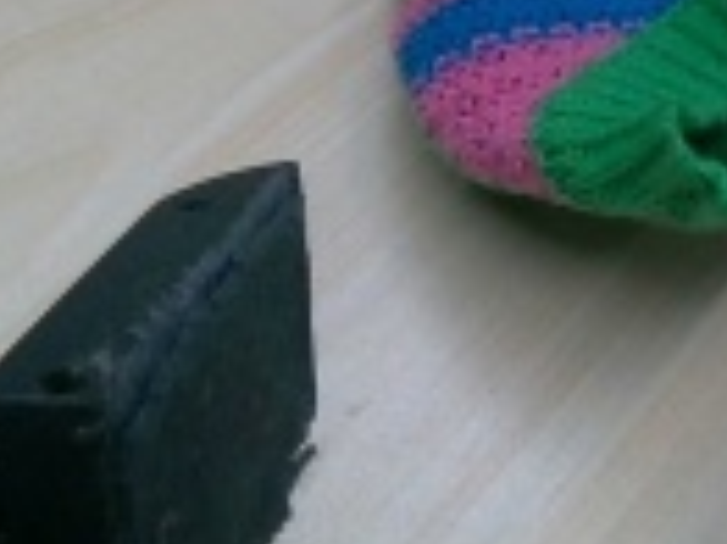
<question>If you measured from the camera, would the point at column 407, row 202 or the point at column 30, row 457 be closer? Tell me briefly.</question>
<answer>The point at column 30, row 457, it seems.</answer>
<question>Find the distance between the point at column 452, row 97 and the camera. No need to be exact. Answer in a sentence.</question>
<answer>The camera is 7 in from the point at column 452, row 97.</answer>
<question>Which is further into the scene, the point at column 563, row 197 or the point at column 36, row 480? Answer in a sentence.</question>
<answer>The point at column 563, row 197 is further away.</answer>
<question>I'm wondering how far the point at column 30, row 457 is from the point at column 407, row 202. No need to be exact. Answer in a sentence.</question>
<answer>It's about 5 in.</answer>
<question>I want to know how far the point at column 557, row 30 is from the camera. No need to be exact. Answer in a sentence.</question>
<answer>It's 7 in away.</answer>
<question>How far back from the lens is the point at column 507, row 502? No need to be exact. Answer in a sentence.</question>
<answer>It's roughly 7 in from the lens.</answer>
